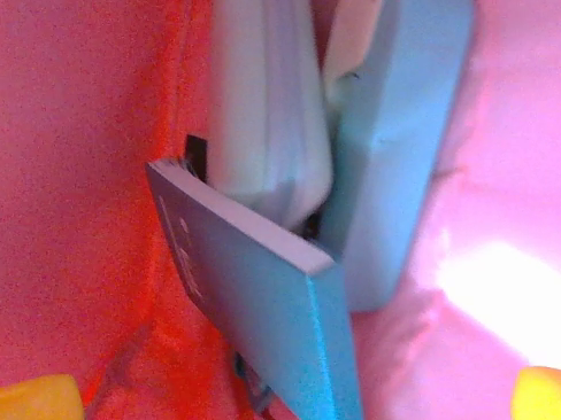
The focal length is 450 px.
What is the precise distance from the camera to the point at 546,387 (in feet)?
0.26

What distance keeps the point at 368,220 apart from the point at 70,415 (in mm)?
111

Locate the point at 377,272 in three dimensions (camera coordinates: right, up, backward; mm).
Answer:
(38, -24, -173)

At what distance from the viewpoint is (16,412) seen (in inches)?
2.95

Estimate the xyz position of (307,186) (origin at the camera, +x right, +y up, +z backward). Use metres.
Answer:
(0.010, 0.008, -0.160)

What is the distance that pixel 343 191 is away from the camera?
16.7cm

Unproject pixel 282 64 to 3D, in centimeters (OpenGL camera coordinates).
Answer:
(0.1, 5.0, -15.6)

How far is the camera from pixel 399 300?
0.18m

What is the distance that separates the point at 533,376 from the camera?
0.08 metres

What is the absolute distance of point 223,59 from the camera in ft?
0.53

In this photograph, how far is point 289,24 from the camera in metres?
0.16

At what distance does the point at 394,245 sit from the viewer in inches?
6.62

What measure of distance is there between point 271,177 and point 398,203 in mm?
47

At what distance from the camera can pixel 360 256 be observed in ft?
0.56
